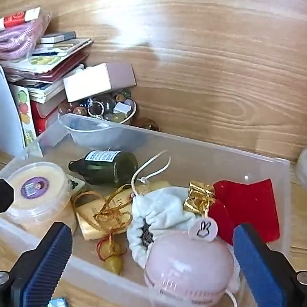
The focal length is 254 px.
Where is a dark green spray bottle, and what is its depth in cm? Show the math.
Position in the image: (106, 167)
Edges: (100, 185), (105, 150)
Span in pixels = √((105 − 100)² + (185 − 150)²) = 35 px
True span ≈ 3.8 cm
Depth = focal length × true span / span in pixels = 254 × 3.8 / 35 = 27.6 cm
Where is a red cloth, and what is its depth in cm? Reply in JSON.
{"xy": [254, 209], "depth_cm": 19.9}
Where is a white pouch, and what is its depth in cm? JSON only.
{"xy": [159, 214], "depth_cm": 20.5}
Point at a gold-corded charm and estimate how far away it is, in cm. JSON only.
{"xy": [108, 217], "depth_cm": 23.1}
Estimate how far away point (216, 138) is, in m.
0.368
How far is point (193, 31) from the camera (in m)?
0.287
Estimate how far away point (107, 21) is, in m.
0.312
